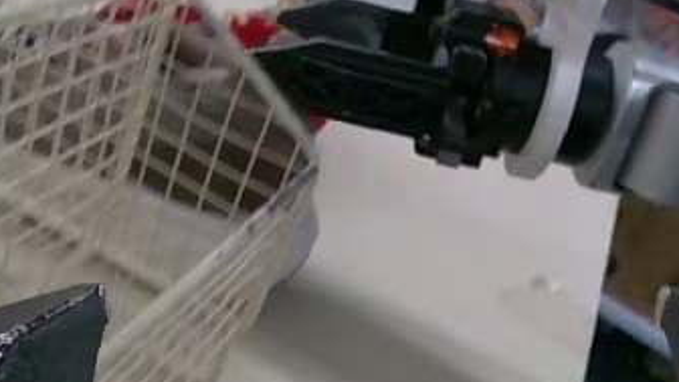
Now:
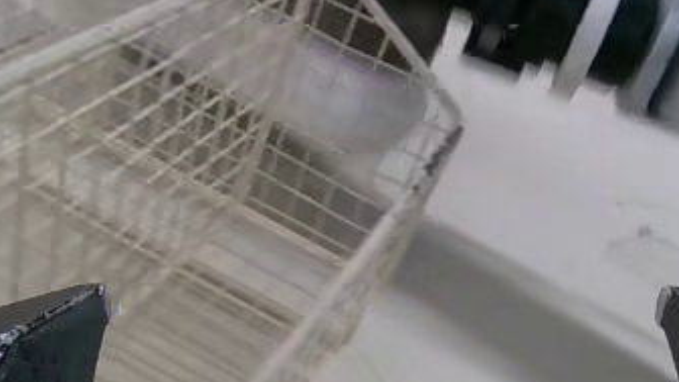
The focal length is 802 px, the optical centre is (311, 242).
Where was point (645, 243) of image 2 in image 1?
[538, 293]
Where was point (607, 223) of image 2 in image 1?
[501, 272]
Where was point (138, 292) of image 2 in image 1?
out of view
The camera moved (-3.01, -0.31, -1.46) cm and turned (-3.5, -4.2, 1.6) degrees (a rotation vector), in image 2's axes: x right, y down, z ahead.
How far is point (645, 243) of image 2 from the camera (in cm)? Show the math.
In image 1: (538, 293)
Lens distortion: small
Corrected for the turn = (538, 293) rotated by (3.5, 4.2, -1.6) degrees = (603, 237)
Disparity in x = 603 − 645 = -42 px
Pixels from centre = 603 − 311 = 292 px
Depth = (focal length × move right − pixels from centre × move ahead) / disparity = (802 × (-3.01) − 292 × (-1.46)) / (-42) = (-2414.02 − (-426.32)) / (-42) = -1987.7 / (-42) = 47.3 cm
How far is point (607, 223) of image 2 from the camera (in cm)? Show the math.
In image 1: (501, 272)
Lens distortion: small
Corrected for the turn = (501, 272) rotated by (3.5, 4.2, -1.6) degrees = (564, 217)
Disparity in x = 564 − 607 = -43 px
Pixels from centre = 564 − 311 = 253 px
Depth = (focal length × move right − pixels from centre × move ahead) / disparity = (802 × (-3.01) − 253 × (-1.46)) / (-43) = (-2414.02 − (-369.38)) / (-43) = -2044.64 / (-43) = 47.5 cm
